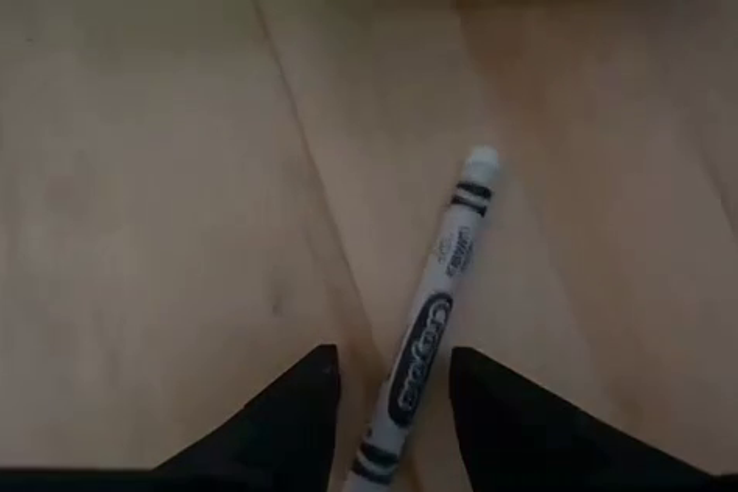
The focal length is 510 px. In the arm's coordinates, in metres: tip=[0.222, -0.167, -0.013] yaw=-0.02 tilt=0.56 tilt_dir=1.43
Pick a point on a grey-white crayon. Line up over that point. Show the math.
Grey-white crayon: at (436, 318)
Where the gripper would land: (397, 373)
Error right in the picture ≈ 0.008 m
Error up in the picture ≈ 0.011 m
Picture right, in the arm's axes = (cos(yaw), sin(yaw)) = (cos(-0.02), sin(-0.02)) = (1.000, -0.020)
Picture up, in the arm's axes = (-sin(yaw), cos(yaw)) = (0.020, 1.000)
Move = error right * picture right + error up * picture up = 0.008 * (1.000, -0.020) + 0.011 * (0.020, 1.000) = (0.008, 0.011) m
Target = tip + move = (0.222, -0.167) + (0.008, 0.011) = (0.230, -0.156) m
Distance to move = sqrt(0.008^2 + 0.011^2) = 0.014 m
Lined up already (within 0.02 m)? 0.014 < 0.02, so yes
